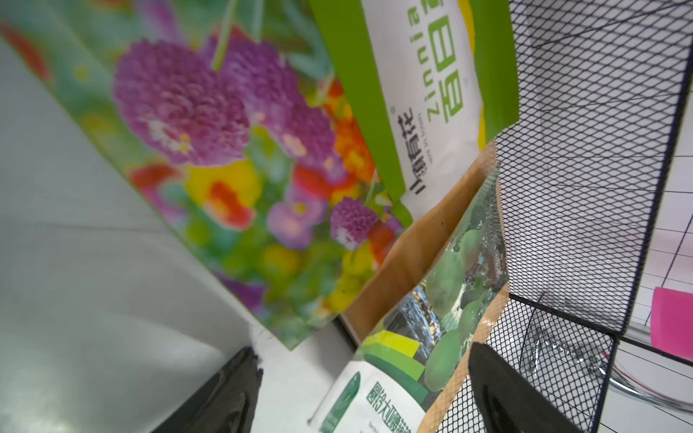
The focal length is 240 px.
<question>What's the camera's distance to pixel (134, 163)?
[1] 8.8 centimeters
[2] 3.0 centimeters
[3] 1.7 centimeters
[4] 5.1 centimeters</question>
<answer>4</answer>
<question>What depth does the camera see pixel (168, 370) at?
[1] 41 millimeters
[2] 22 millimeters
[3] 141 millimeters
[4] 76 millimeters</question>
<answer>4</answer>
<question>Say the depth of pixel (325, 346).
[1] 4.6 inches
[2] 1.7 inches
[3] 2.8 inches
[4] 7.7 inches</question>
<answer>1</answer>
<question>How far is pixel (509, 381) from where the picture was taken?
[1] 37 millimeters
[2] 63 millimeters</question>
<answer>2</answer>
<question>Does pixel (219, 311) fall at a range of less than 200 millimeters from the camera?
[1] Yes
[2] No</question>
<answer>1</answer>
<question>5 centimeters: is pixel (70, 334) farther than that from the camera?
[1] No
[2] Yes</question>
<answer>2</answer>
